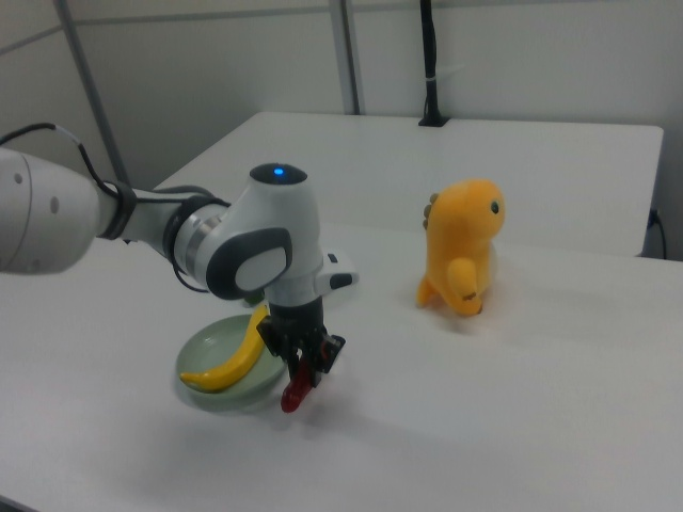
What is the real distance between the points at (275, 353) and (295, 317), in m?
0.123
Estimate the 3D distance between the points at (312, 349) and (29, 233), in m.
0.462
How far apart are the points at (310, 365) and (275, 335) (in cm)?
6.9
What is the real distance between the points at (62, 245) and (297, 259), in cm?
30.3
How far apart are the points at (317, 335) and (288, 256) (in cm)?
16.2
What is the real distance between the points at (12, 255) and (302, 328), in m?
0.410
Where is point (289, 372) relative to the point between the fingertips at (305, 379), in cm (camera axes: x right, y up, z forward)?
-2.4, 1.1, -0.9
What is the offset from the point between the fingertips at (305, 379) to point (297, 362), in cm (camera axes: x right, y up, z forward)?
-1.3, 2.7, -0.5
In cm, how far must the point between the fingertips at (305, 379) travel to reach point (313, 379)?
3.1
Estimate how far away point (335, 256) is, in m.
0.877
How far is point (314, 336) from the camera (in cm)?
90.3
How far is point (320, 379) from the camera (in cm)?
96.5
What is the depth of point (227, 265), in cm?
72.4
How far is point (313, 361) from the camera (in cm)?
93.2
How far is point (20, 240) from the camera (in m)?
0.547
